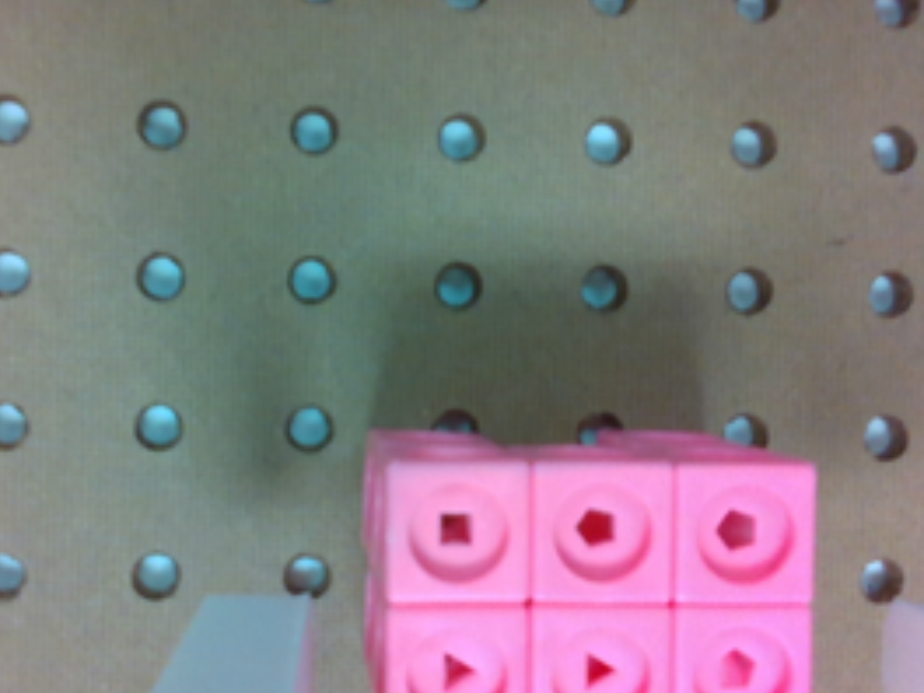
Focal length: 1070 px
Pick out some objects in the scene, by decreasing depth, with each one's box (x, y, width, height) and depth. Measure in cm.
- pink plastic block: [360, 430, 140, 130]; 16.1 cm
- pink plastic block: [676, 452, 140, 154]; 15.0 cm
- pink plastic block: [532, 448, 144, 158]; 15.0 cm
- pink plastic block: [371, 448, 157, 158]; 14.8 cm

